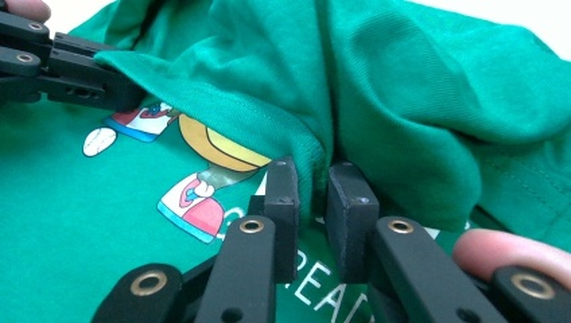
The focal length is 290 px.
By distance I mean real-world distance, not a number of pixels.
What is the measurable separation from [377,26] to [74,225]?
0.120 metres

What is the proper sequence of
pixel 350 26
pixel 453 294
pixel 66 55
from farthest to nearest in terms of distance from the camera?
1. pixel 66 55
2. pixel 350 26
3. pixel 453 294

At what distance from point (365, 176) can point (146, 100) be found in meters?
0.129

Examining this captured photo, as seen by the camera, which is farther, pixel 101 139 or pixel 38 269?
pixel 101 139

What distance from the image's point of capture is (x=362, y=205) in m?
0.072

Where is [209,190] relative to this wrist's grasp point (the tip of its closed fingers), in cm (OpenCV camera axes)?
(-4.1, 0.6, 1.4)

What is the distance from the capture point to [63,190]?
0.119 metres

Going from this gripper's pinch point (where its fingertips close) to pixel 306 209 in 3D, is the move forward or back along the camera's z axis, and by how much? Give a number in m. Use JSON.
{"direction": "back", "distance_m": 0.021}

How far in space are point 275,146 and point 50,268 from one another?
8.5cm

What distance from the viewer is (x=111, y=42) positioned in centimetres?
17.8

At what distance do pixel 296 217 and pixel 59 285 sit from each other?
3.22 inches

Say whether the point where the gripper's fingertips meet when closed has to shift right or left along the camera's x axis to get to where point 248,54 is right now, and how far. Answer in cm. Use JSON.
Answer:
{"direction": "left", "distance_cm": 2.2}

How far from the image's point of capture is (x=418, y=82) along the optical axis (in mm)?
74

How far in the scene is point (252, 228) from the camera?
69mm

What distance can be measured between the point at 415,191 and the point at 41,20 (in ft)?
0.654

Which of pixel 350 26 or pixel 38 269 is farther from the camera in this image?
pixel 38 269

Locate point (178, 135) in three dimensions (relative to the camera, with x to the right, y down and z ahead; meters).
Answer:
(-0.053, -0.013, 0.145)

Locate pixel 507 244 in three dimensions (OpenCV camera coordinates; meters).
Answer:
(0.048, 0.018, 0.063)

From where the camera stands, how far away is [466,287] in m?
0.050

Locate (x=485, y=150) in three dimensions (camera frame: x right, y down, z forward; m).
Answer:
(0.060, -0.003, 0.087)

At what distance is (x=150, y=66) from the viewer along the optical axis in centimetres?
13.0

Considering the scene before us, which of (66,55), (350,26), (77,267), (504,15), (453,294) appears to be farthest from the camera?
(504,15)

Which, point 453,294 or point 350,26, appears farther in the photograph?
point 350,26

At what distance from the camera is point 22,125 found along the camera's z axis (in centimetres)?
15.2

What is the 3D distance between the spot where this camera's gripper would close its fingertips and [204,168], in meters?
0.050

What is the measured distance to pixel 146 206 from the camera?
109 millimetres

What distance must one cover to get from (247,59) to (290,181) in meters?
0.045
